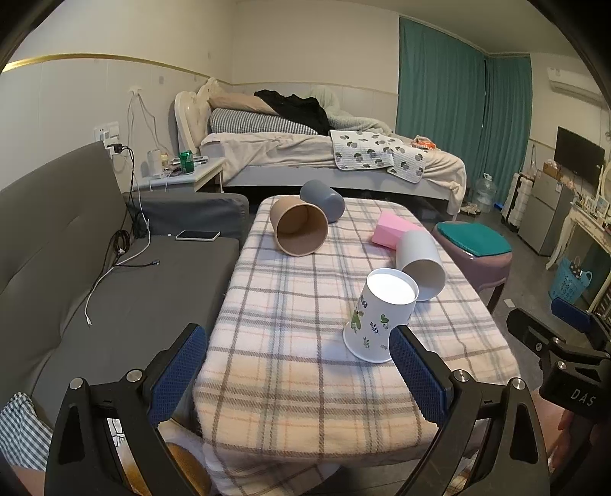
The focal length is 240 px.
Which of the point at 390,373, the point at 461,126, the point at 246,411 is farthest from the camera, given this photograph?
the point at 461,126

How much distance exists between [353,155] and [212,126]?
1037 mm

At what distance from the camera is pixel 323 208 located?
1.524 ft

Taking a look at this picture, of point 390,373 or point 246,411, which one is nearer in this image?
point 246,411

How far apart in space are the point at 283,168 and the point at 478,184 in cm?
241.1

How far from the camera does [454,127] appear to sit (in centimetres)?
239.6

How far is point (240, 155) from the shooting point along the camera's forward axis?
1391mm

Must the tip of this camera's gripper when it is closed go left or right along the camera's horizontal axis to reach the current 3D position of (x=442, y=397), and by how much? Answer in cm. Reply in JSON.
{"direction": "right", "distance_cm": 4.9}

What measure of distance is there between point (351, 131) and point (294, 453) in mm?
1735

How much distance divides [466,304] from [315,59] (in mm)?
3038

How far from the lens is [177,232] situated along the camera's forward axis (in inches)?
33.03

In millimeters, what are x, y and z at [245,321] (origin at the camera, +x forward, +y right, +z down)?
(266, -59, 71)

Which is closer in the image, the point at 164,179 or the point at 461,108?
the point at 164,179

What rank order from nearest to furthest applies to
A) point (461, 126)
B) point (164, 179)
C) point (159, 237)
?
point (159, 237) < point (164, 179) < point (461, 126)

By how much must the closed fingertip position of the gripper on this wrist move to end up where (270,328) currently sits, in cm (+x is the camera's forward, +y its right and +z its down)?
(13.0, -2.9, 4.3)

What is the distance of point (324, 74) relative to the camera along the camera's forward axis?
215.8 centimetres

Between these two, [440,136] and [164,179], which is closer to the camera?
[164,179]

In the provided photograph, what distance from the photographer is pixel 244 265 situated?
35.8 cm

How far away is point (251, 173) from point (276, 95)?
2.406 ft

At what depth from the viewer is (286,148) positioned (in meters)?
1.383

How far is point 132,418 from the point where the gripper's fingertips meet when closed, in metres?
0.100

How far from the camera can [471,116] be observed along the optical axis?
2240 millimetres

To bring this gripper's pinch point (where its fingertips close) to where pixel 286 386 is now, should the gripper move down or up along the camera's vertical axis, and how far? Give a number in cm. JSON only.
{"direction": "down", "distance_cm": 8.5}

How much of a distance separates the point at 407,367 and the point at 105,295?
772 millimetres

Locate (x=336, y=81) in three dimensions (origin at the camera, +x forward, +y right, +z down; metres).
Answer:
(2.208, 0.484, -2.168)

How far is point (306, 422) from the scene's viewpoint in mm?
171

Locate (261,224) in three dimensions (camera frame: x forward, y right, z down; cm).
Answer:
(47.8, -7.1, -7.6)
